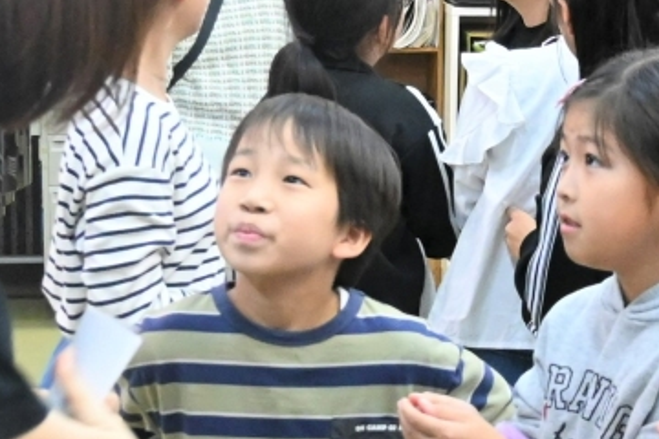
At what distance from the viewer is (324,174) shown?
1716mm

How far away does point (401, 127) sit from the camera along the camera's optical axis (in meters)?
2.50

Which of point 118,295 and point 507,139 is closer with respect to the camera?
point 118,295

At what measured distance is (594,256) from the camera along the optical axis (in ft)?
5.06

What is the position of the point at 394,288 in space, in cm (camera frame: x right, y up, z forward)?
(11, -11, 252)

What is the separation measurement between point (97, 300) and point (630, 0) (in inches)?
32.2

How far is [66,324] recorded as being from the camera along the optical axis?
202cm

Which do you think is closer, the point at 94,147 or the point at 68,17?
the point at 68,17

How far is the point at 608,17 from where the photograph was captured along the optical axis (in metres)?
2.10

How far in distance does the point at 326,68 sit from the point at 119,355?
1.48 metres

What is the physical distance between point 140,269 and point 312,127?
0.33 metres

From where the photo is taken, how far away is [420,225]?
2.58m

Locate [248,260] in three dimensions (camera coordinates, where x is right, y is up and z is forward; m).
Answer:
(-0.09, -0.04, 1.64)

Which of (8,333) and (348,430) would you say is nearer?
(8,333)

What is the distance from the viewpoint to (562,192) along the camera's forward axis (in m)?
1.58

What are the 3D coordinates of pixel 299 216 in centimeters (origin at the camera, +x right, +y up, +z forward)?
(-3, 0, 166)

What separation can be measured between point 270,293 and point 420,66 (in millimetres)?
4566

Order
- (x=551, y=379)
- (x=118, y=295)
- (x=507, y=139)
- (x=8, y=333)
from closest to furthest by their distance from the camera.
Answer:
1. (x=8, y=333)
2. (x=551, y=379)
3. (x=118, y=295)
4. (x=507, y=139)

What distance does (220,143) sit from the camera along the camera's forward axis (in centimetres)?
290

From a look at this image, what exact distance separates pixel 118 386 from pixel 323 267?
0.25m

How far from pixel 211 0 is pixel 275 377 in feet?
5.14

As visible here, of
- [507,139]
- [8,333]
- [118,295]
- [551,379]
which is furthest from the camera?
[507,139]

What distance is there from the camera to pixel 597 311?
1594 mm
